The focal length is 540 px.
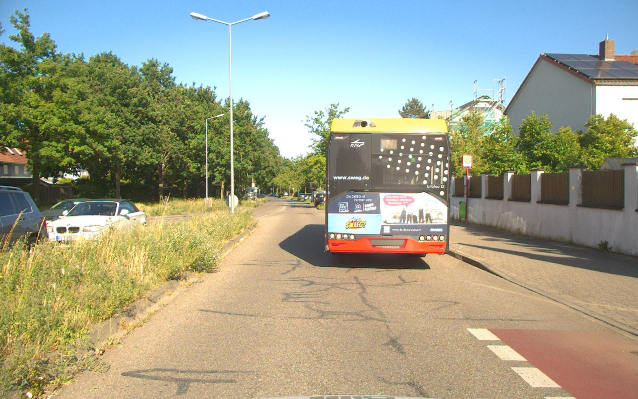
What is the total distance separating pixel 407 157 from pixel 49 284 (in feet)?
22.1

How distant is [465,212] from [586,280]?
15.1m

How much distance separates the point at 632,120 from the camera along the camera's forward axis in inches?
928

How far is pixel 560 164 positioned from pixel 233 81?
44.5 ft

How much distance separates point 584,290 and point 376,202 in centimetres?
394

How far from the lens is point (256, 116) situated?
57.8 m

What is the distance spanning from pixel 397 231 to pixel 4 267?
21.9 ft

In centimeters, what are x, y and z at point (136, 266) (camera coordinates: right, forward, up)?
(-289, 825, -103)

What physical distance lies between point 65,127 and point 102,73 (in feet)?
30.7

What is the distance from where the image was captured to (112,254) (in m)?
8.78

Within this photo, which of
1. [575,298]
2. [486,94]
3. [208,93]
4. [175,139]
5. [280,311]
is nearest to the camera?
[280,311]

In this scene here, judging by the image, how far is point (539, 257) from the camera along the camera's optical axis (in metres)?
12.6

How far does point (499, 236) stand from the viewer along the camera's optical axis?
710 inches

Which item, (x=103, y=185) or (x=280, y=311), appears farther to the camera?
(x=103, y=185)

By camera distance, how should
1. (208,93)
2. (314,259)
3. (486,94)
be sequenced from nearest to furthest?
(314,259)
(486,94)
(208,93)

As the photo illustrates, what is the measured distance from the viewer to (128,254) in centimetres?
840

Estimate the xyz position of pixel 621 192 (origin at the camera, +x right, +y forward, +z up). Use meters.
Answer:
(7.18, 12.94, 0.10)

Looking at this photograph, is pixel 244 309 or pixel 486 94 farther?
pixel 486 94

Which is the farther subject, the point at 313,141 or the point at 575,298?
the point at 313,141

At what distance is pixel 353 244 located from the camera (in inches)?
420

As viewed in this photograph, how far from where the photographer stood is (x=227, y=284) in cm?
922

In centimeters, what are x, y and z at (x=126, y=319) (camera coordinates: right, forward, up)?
(-226, 613, -135)

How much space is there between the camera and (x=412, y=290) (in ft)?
29.0
